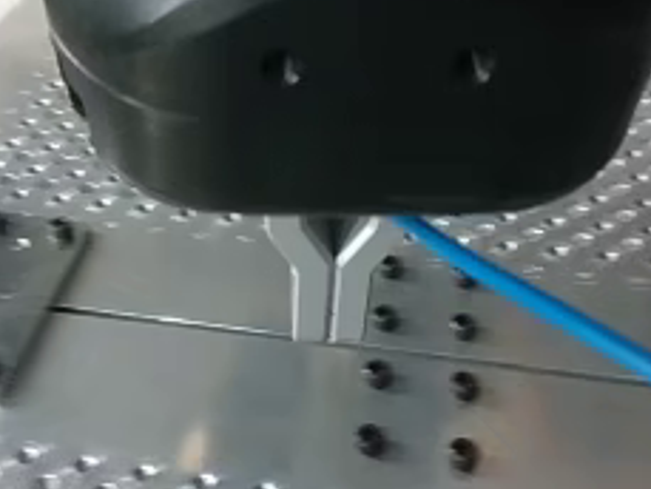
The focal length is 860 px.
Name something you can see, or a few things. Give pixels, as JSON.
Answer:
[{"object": "blue cable", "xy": [649, 368]}]

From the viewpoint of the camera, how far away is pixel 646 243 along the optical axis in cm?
37.5

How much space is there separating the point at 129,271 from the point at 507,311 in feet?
0.50

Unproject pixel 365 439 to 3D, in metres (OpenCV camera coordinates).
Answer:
(0.013, 0.065, 0.287)

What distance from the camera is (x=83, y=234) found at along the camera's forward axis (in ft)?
1.20

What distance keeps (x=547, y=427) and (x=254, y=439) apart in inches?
3.90

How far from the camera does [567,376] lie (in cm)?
31.6

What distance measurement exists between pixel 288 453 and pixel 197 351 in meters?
0.06

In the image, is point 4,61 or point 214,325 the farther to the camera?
point 4,61

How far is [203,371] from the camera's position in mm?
310

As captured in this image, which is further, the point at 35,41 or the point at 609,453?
the point at 35,41

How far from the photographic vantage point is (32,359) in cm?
31.2

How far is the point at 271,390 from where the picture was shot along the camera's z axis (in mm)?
304

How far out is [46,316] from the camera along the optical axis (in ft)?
1.08

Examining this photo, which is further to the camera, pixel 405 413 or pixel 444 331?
pixel 444 331

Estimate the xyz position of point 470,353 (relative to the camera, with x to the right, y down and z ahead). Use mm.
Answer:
(53, 40, 321)

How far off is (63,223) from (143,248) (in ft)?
0.12

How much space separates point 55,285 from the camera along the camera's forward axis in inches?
13.32
